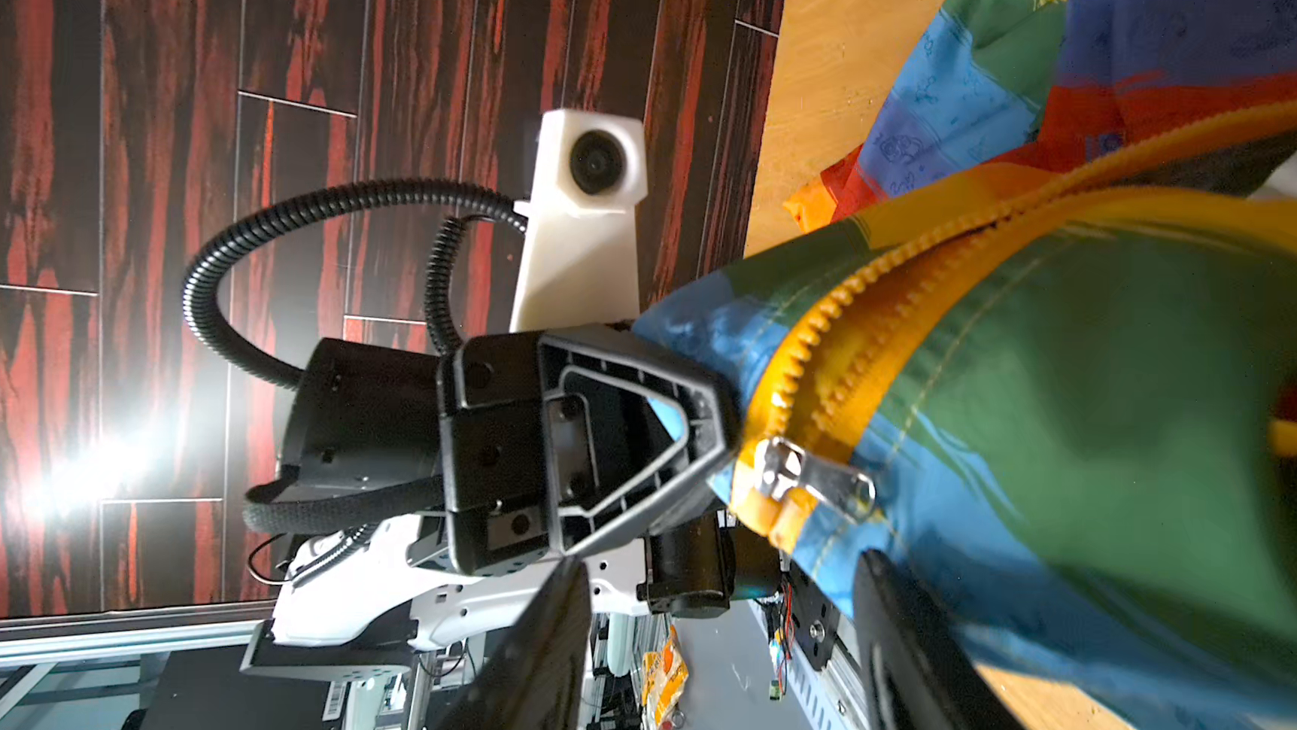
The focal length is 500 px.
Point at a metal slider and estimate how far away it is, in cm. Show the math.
Pixel: (808, 469)
Edge pixels: (756, 458), (871, 508)
Apparent span = √((871 - 756)² + (508 - 458)²) = 125 px
Actual span ≈ 2.4 cm
Distance from the camera = focal length · actual span / apparent span = 500 · 2.4 / 125 = 9.6 cm
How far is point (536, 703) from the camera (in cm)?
6.9
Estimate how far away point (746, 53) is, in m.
0.75
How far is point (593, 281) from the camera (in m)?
0.19
